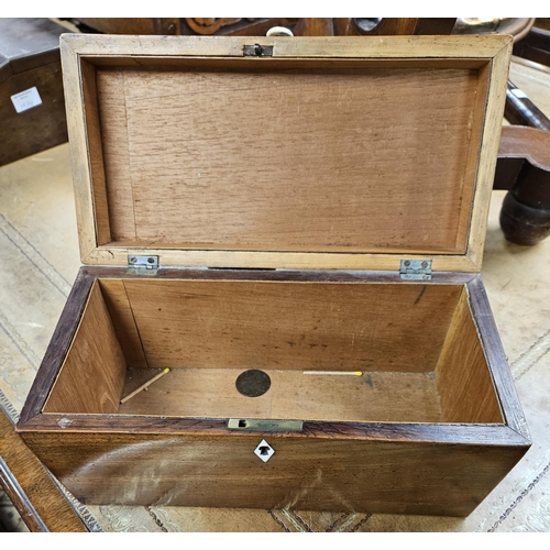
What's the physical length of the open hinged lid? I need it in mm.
312 mm
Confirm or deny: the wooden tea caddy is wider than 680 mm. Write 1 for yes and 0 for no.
0
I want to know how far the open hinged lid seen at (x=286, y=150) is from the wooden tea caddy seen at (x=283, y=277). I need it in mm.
95 mm
